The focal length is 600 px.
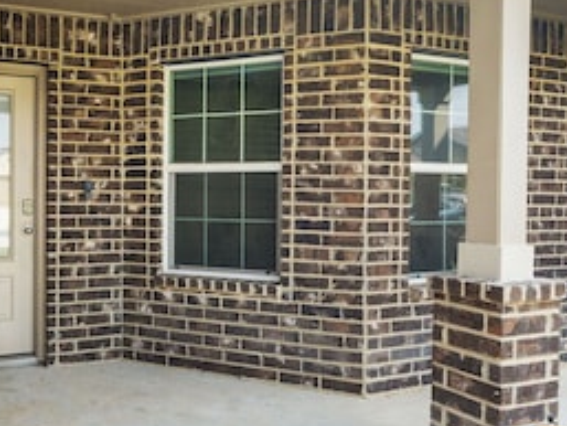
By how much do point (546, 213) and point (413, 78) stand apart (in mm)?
1432

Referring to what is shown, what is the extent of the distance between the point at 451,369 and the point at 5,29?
3263mm

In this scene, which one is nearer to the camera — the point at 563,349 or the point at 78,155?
the point at 78,155

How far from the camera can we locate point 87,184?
157 inches

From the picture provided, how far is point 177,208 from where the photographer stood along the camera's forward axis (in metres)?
4.16

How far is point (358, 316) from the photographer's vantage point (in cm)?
376

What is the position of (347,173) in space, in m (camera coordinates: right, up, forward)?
(0.35, 0.24, 3.78)

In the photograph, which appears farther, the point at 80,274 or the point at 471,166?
the point at 80,274

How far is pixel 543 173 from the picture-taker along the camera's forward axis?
15.2 ft

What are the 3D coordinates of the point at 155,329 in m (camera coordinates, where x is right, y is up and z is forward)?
(-0.90, -0.80, 4.08)

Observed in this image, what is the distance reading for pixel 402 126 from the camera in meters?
3.90

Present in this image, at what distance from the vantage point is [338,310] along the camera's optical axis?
379cm

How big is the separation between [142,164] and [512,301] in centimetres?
251

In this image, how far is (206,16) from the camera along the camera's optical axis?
3.97 m

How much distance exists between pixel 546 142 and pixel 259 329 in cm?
245

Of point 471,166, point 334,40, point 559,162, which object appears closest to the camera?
point 471,166

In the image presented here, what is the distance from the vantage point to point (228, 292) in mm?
3946

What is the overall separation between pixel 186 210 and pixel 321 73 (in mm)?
1278

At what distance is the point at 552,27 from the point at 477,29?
91.3 inches

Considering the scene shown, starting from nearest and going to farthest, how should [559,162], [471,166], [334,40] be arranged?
1. [471,166]
2. [334,40]
3. [559,162]

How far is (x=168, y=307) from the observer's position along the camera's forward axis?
13.3ft

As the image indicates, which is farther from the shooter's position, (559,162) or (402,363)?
(559,162)

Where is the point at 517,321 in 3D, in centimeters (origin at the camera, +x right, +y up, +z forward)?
(87, -41, 253)
